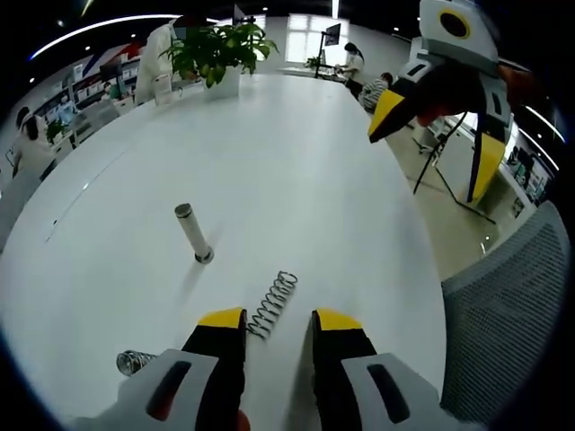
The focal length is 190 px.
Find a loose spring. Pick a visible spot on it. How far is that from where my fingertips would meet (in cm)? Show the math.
Where the fingertips would meet: pixel (288, 313), depth ≈ 11.6 cm
Loose spring: pixel (272, 303), depth ≈ 13.2 cm
Forward = object depth − fingertip depth = 13.2 − 11.6 = 1.6 cm
Right of the fingertips ≈ -1.1 cm
Down from the fingertips ≈ 0.0 cm
Distance = √(forward² + right² + down²) = √(1.6² + (-1.1)² + 0.0²) = 1.9 cm
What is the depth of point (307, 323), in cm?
12.3
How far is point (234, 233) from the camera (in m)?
0.172
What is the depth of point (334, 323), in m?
0.089
